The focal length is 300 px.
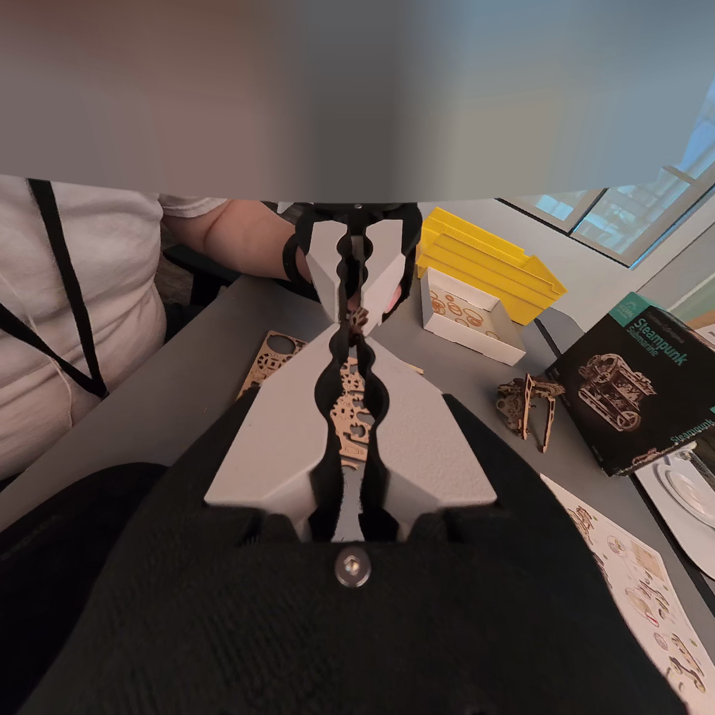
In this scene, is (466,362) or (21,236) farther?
(466,362)

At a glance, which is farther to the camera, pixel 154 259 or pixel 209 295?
pixel 209 295

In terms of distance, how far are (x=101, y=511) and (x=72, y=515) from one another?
12 millimetres

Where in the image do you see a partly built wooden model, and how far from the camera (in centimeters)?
[526,402], 35.4 centimeters

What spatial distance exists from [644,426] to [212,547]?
480mm

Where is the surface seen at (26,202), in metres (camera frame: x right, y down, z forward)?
(-0.197, -0.092, 0.179)

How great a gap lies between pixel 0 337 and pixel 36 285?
4.0cm

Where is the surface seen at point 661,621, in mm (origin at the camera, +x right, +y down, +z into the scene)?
(257, 223, 254)

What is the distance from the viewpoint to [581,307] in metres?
3.086

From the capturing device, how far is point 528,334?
63.1 cm

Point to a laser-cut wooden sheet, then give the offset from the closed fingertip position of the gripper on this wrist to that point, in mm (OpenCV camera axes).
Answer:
(275, 354), offset (-84, 10, 162)

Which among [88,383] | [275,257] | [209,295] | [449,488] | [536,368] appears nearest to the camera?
[449,488]

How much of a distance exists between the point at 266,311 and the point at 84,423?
20.4 centimetres

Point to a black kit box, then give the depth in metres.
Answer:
(634, 387), 0.381 metres

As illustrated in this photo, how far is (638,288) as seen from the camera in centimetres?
290.4

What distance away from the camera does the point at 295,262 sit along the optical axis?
34.1 centimetres

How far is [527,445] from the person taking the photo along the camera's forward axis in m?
0.370

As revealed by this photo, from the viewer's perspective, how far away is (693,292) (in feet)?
8.205

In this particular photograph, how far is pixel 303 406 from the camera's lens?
0.089m

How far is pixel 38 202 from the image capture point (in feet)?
0.583

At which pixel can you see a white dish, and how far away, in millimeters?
[685, 499], 396 millimeters
